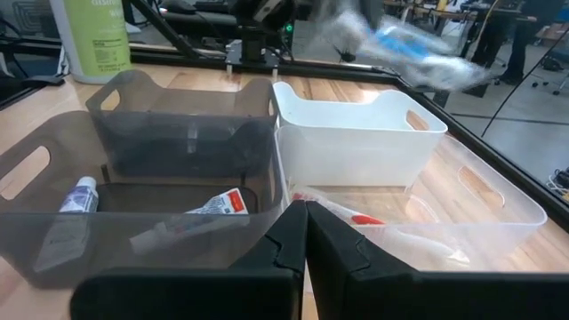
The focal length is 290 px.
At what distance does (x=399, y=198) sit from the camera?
346 mm

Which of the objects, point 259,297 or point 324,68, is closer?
point 259,297

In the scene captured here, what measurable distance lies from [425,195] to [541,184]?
6.55 inches

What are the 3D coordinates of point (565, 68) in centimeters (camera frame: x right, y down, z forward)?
(456.7, -150.7, 458.8)

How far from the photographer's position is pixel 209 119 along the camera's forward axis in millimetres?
291

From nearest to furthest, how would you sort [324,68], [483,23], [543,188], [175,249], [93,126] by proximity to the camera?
[175,249]
[93,126]
[543,188]
[324,68]
[483,23]

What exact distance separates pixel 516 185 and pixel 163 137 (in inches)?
18.37

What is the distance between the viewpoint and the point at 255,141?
0.305m

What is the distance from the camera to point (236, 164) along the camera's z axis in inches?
12.71

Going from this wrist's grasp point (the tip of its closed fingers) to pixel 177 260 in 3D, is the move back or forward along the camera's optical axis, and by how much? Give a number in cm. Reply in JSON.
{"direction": "forward", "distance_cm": 9.2}

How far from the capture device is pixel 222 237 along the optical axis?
0.633 ft

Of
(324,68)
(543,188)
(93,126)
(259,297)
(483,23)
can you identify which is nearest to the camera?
(259,297)

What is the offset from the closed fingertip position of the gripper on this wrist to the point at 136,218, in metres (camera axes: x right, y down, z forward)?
(-0.099, 0.015, 0.065)

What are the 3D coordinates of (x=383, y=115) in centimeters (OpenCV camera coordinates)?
(15.5, -7.3, 43.8)

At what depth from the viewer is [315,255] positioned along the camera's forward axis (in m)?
0.083

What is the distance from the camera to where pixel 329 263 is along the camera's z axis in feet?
0.227

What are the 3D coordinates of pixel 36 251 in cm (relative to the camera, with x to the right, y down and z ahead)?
(-15.9, 5.7, 18.5)

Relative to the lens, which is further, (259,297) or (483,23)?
(483,23)

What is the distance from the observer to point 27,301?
202 millimetres

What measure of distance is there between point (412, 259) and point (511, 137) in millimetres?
3592

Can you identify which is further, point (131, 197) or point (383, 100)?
point (383, 100)

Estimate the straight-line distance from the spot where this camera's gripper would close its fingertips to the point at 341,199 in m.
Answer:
0.233

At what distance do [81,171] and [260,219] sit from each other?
213 mm

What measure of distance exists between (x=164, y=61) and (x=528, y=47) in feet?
17.380

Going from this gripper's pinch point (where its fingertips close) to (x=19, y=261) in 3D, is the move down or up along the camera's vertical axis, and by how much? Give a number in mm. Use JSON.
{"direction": "down", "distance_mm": 47}

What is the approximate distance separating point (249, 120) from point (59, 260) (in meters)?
0.190

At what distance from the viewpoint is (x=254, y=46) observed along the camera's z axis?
0.686m
